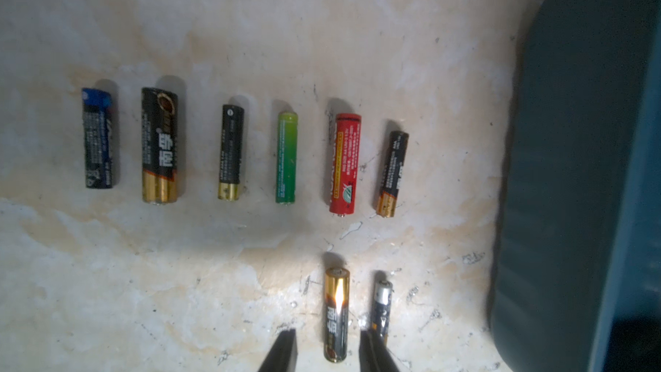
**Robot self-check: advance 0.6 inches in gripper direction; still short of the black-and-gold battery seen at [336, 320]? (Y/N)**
Y

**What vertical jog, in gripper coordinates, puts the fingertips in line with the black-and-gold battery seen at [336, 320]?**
down: 1.0 inches

